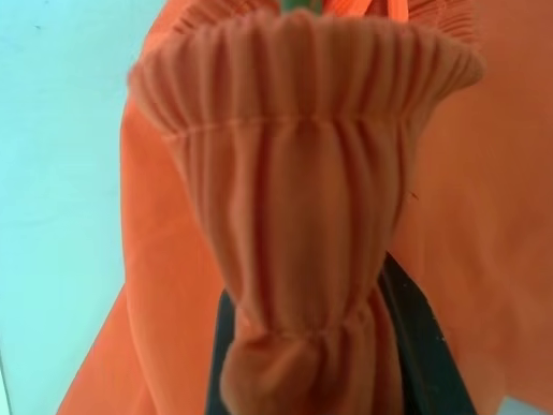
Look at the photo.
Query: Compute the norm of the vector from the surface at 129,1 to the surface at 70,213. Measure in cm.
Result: 12.4 cm.
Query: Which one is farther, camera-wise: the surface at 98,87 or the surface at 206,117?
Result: The surface at 98,87.
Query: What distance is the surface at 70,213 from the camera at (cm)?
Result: 22.0 cm.
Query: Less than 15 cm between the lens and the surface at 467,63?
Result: Yes.
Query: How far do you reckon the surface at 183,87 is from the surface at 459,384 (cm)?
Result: 6.1 cm.
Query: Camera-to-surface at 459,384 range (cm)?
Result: 6.3 cm.
